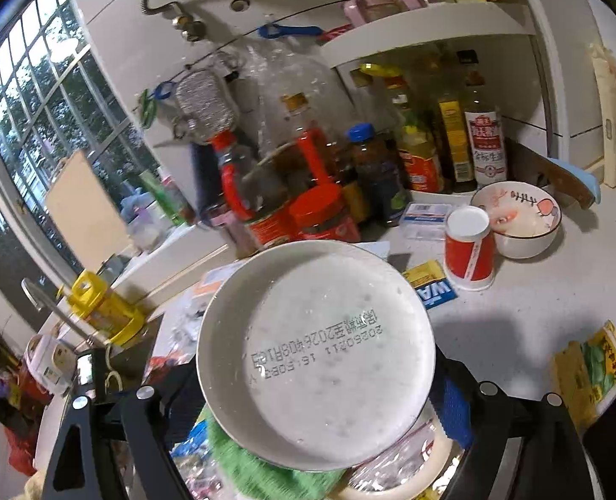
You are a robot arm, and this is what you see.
Give a pixel on a green fluffy cloth, and its distance along the optical axis in millimeters. (Use "null" if it's out of view.)
x=273, y=474, 163 millimeters
In this picture, how far from the camera is point x=289, y=486? A rough figure will do.
That's 157 millimeters.
Tell me whether point x=379, y=173 is closer to the camera than the white round paper cup near x=315, y=355. (Use "null" if it's out of view.)
no
Order point x=255, y=277 and point x=471, y=134 by distance to the camera: which is closest?
Pretty sure it's point x=255, y=277.
